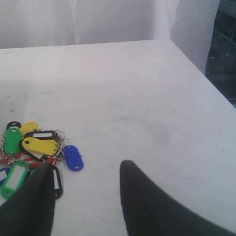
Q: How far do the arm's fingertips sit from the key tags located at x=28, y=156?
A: My estimate: 0.237 m.
